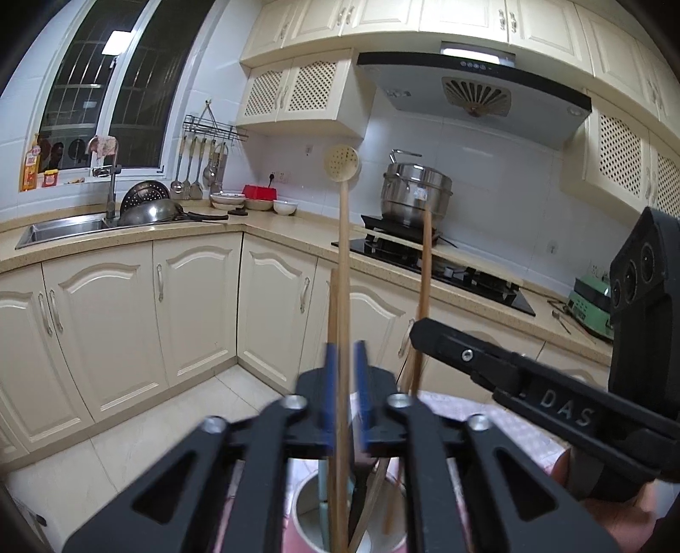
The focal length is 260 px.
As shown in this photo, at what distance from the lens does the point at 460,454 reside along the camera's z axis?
0.059m

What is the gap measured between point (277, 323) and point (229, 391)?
0.467 meters

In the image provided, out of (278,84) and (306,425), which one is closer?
(306,425)

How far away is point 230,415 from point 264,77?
1858 mm

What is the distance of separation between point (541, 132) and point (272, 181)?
163.8 centimetres

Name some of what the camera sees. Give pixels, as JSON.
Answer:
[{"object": "pale teal handle", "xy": [325, 498]}, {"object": "long pale wooden chopstick", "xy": [342, 272]}]

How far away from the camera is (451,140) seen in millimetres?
1093

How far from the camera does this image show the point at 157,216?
0.791 metres

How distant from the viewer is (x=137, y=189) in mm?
822

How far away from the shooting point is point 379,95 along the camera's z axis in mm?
1190

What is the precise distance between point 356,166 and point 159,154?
1.139 meters

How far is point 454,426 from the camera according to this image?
68 millimetres

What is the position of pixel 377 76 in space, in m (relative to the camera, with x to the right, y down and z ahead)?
(0.146, -0.870, 0.831)

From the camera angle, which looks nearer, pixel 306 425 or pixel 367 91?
pixel 306 425

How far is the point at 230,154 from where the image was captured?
55.63 inches

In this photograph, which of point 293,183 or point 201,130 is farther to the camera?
point 293,183

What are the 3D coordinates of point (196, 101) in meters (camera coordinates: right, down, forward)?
(-0.825, -1.031, 1.033)

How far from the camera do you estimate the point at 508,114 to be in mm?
800
